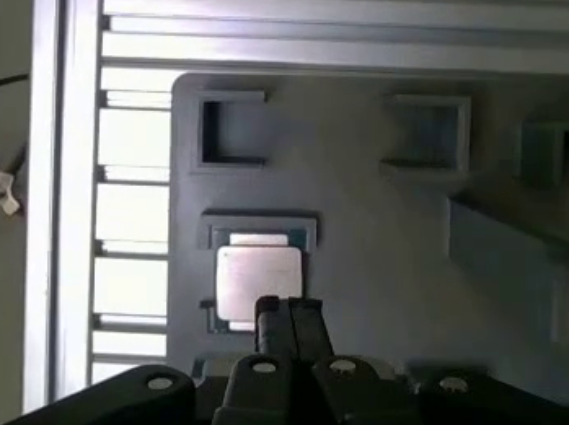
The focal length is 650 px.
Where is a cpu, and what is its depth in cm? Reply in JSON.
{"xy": [258, 279], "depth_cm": 31.8}
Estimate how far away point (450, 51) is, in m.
0.333
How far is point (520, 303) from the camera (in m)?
0.230
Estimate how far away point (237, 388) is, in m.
0.108
